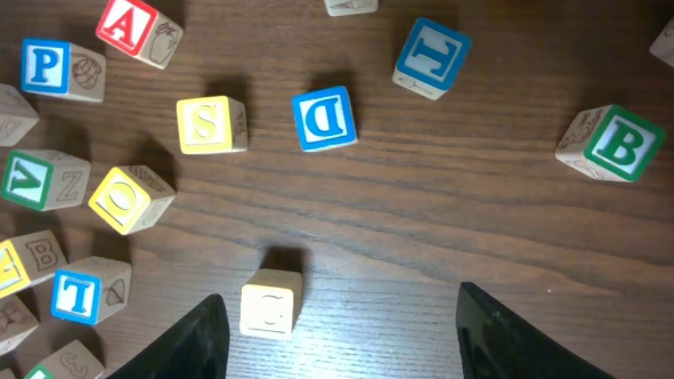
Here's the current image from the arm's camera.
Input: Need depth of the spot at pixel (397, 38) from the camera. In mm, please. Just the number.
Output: 220
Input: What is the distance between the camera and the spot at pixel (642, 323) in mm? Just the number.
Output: 221
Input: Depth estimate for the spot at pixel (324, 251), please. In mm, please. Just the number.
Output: 235
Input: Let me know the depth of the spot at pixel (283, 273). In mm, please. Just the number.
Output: 232
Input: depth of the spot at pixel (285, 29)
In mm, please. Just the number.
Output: 225
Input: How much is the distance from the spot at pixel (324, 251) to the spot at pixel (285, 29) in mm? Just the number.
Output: 140
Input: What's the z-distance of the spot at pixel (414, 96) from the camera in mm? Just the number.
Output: 222
